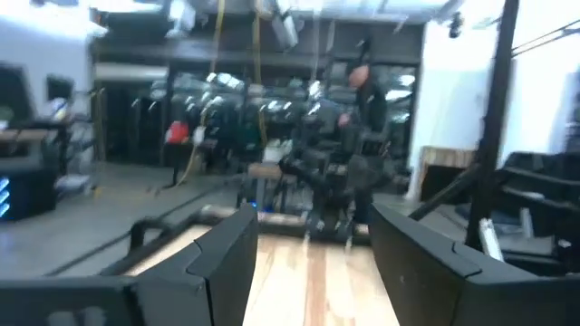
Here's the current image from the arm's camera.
From where this photo was taken, how far away is the spot at pixel (x=522, y=237)? Tell me briefly.
Maybe 2303 mm.
Given the spot at pixel (x=286, y=161) and the spot at pixel (x=352, y=35), return the one closer to the camera. Tell me briefly.
The spot at pixel (x=286, y=161), I think.
What's the distance to the spot at pixel (x=149, y=260) from the camera position? Tell me briefly.
Somewhere near 579 mm.
